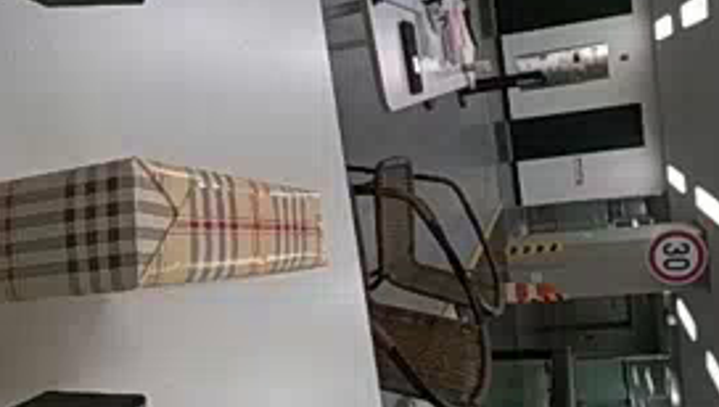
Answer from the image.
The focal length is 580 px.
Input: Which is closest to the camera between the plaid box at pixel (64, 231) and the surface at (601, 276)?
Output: That would be the plaid box at pixel (64, 231).
